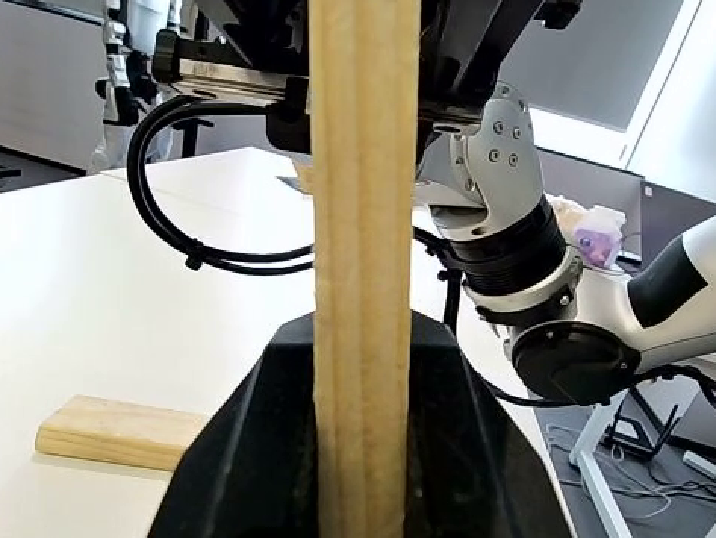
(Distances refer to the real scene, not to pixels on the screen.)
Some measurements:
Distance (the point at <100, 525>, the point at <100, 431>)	2 inches
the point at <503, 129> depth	8 inches
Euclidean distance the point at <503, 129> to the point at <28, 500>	12 inches
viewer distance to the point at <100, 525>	10 inches
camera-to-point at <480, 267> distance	10 inches
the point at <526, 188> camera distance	9 inches
